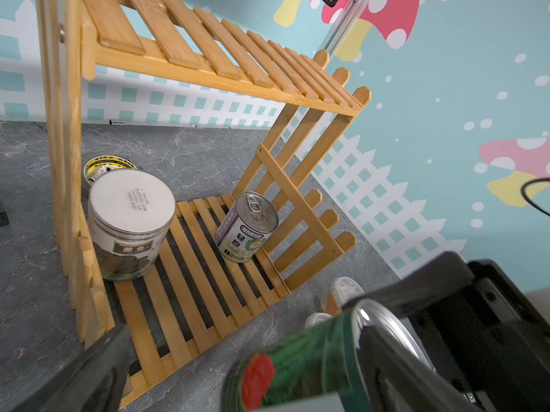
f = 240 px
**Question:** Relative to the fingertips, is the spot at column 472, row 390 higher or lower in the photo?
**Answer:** lower

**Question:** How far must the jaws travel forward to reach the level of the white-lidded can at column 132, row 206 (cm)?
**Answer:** roughly 15.5 centimetres

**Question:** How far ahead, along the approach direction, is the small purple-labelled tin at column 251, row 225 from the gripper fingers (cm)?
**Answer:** roughly 23.0 centimetres

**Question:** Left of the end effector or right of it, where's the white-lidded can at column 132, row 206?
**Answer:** left

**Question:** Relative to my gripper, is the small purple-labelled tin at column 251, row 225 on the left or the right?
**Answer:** right

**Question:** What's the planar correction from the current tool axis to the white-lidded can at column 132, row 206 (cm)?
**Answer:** 11.1 centimetres to the left, then 2.1 centimetres down

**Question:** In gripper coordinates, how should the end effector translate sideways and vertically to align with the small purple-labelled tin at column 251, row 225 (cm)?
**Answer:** 1.5 centimetres to the right, then 8.7 centimetres down

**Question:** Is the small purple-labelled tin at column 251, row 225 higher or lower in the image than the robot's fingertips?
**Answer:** higher

